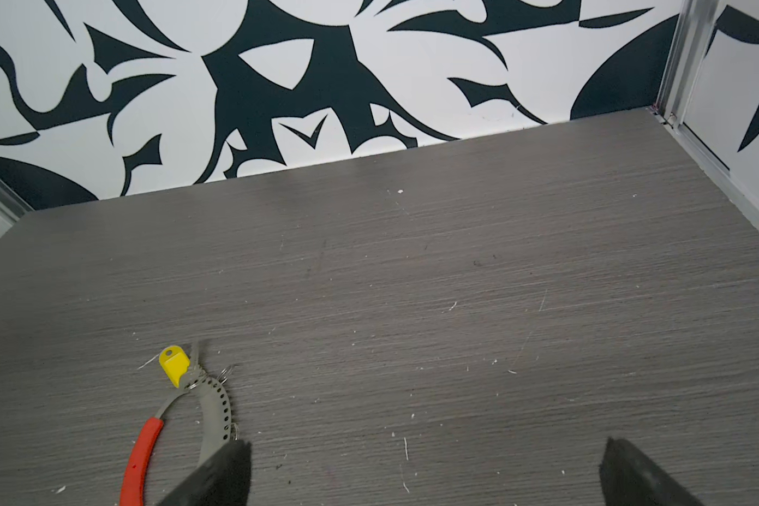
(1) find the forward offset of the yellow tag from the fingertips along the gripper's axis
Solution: About 23.6 centimetres.
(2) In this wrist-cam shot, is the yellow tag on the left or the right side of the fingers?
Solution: Left.
